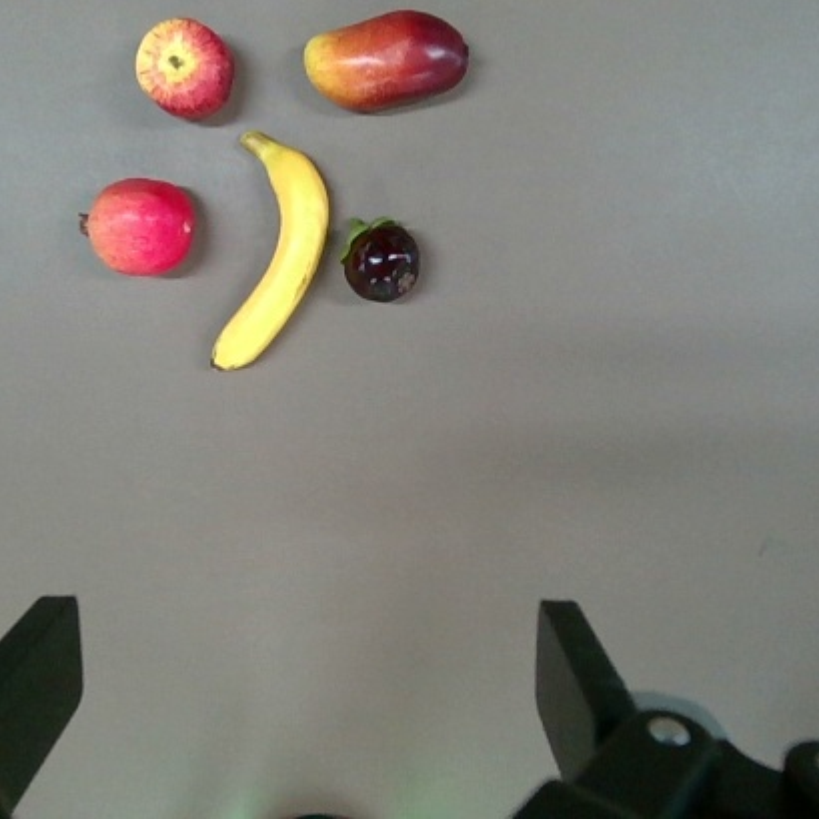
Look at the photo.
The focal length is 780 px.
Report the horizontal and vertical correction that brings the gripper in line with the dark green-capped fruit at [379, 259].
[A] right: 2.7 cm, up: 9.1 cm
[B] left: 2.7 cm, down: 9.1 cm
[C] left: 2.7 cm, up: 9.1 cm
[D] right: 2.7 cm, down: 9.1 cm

[A]

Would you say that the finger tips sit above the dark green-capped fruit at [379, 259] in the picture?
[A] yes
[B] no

[B]

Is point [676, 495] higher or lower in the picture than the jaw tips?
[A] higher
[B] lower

[A]

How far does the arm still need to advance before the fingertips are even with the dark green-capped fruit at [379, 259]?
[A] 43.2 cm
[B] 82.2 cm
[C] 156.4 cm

[A]

